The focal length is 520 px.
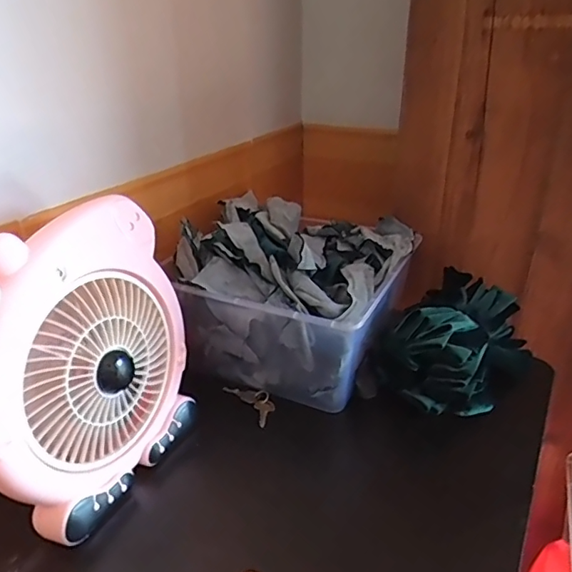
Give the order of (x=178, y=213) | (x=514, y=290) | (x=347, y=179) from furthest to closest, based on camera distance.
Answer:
(x=347, y=179) > (x=514, y=290) > (x=178, y=213)

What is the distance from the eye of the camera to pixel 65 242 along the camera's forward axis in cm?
44.1

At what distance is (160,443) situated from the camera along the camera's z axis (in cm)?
55.9

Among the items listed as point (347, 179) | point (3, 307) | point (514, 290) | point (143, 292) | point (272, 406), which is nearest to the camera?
point (3, 307)

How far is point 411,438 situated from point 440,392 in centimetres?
6.6

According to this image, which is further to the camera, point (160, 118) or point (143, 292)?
point (160, 118)

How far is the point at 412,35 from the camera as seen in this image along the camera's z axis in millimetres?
680

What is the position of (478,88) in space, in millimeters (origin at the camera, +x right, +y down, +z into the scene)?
(253, -261, 678)

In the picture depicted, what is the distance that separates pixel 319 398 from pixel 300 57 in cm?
64.7

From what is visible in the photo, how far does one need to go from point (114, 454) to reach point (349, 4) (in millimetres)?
707

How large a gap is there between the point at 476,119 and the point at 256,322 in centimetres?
41.1

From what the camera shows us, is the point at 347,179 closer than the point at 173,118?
No

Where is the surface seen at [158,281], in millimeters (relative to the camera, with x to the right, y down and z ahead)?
(-136, -5, 550)

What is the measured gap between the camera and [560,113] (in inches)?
23.92

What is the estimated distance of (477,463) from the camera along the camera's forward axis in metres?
0.582

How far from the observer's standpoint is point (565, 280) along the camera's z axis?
74.5cm

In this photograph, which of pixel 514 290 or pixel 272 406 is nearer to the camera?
pixel 272 406

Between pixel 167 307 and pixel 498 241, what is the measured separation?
0.478 meters

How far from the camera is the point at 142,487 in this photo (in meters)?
0.555

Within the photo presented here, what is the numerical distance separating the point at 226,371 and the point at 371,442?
20.7cm

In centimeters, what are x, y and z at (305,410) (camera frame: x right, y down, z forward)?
(2.4, 15.5, 64.2)

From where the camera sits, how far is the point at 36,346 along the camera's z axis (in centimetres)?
42.5

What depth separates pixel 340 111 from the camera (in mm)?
956
